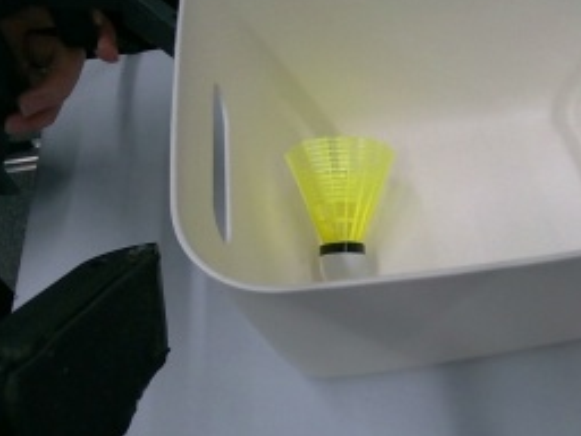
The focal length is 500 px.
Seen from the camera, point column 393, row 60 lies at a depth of 11.9 inches.
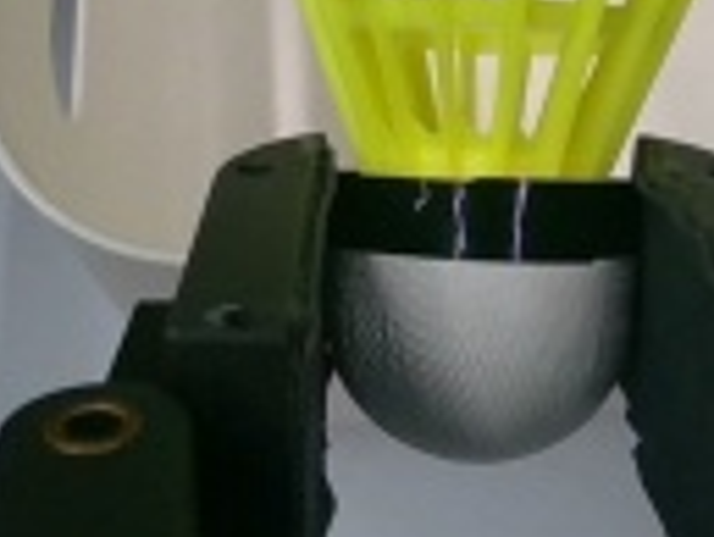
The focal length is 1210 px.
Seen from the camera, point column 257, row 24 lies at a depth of 13.2 inches.
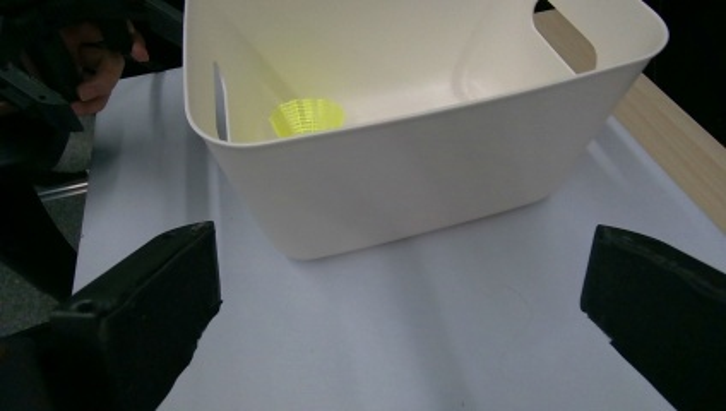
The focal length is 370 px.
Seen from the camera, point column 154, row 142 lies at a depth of 14.6 inches.
